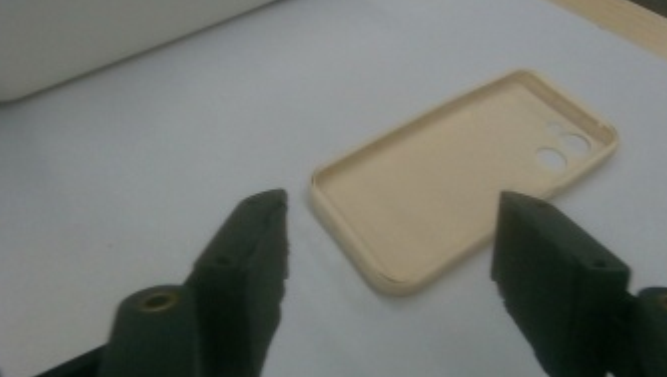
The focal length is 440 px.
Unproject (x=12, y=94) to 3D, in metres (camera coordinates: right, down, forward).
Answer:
(-0.192, -0.056, 0.268)

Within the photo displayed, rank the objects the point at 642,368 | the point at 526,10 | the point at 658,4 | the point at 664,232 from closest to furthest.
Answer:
1. the point at 642,368
2. the point at 664,232
3. the point at 526,10
4. the point at 658,4

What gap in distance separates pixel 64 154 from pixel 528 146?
10.34 inches

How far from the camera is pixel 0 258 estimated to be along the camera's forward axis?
0.693 ft

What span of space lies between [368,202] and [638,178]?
0.495 feet

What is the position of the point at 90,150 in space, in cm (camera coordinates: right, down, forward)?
(-13.7, -2.1, 25.1)

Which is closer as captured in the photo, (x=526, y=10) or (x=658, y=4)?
(x=526, y=10)

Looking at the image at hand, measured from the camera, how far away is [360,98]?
273 mm

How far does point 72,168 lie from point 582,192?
277 millimetres

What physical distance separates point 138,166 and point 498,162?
19.9 cm

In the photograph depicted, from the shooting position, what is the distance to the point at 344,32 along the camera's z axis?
31.5 cm

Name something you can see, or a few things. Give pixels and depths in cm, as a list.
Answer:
- beige phone case [466, 174]: 23.3 cm

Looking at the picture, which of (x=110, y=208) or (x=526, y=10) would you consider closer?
(x=110, y=208)

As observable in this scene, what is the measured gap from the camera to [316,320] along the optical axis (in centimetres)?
19.0

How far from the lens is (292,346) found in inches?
7.20

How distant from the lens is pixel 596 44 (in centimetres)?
30.5

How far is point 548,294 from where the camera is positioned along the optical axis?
3.01 inches

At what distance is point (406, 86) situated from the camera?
0.916 feet
